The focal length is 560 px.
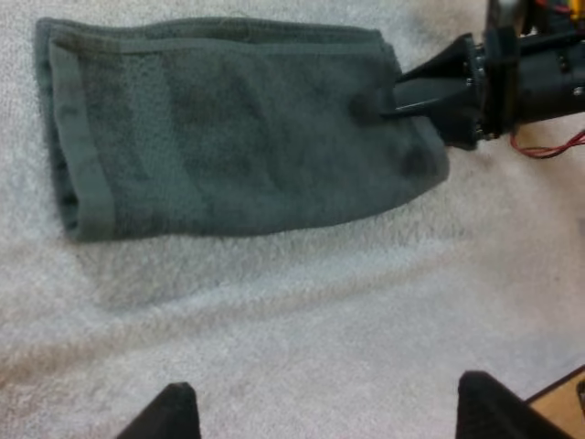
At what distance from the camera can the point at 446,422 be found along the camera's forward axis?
0.453m
